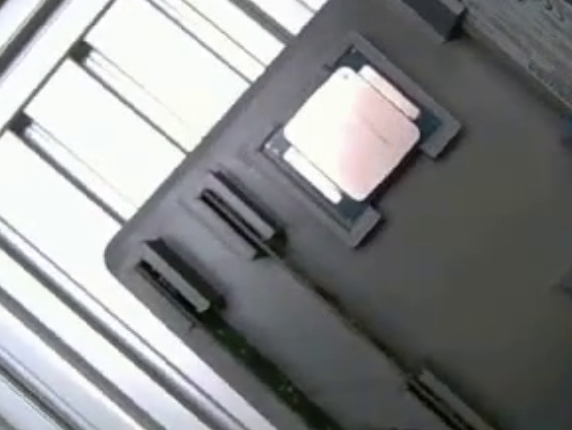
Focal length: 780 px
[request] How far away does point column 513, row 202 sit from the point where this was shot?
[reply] 303 mm
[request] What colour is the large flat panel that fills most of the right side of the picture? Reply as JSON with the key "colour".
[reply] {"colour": "dark grey"}
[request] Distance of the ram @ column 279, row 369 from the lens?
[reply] 312 mm
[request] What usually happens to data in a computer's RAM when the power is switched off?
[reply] It is lost.
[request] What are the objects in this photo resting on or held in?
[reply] They are held in a dark grey, flat fixture with a rounded corner.
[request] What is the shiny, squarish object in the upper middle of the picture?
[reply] It looks like a computer processor.
